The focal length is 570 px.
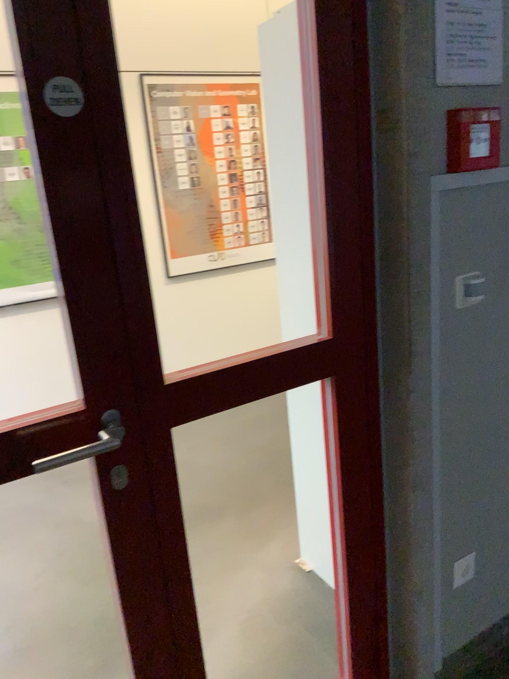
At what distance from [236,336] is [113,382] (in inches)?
132

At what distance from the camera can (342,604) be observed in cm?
144

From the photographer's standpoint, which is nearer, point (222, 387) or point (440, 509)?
point (222, 387)

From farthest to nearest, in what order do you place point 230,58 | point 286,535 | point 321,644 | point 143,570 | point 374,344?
point 230,58, point 286,535, point 321,644, point 374,344, point 143,570

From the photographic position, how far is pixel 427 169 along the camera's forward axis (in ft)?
4.07

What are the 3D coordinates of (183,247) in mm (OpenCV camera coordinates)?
(-487, -590, 3908)

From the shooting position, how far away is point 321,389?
1315 mm

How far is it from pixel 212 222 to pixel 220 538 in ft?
7.64

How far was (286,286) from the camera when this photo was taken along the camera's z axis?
1854 mm

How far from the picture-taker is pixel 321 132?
1160mm

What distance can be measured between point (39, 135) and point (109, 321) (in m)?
0.32

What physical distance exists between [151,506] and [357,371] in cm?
56

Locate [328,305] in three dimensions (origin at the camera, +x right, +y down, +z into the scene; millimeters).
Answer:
(165, -59, 1241)

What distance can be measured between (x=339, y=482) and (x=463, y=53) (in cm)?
102

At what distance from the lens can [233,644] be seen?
72.8 inches

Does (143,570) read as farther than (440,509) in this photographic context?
No

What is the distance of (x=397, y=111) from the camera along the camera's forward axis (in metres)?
1.17

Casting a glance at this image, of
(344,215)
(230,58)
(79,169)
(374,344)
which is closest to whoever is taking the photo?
(79,169)

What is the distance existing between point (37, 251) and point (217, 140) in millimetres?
1440

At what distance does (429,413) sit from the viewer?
1.38 m

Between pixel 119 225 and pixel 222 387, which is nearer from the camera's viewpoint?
pixel 119 225

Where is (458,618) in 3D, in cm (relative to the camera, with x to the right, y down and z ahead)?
(61, 84, 167)

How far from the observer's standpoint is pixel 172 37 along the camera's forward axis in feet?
11.9
